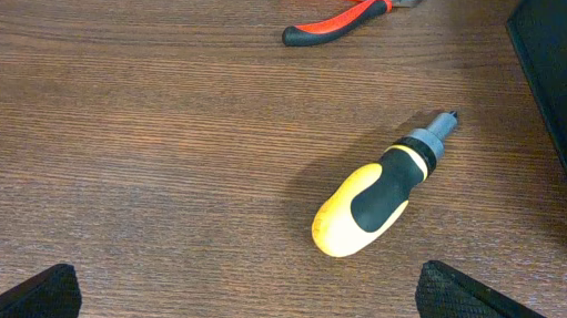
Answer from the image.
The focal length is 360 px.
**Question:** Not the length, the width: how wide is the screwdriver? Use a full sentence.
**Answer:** From the image, the width of the screwdriver is estimated at 2.4 cm.

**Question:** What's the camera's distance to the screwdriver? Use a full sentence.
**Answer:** The screwdriver sits 16.3 cm from the camera.

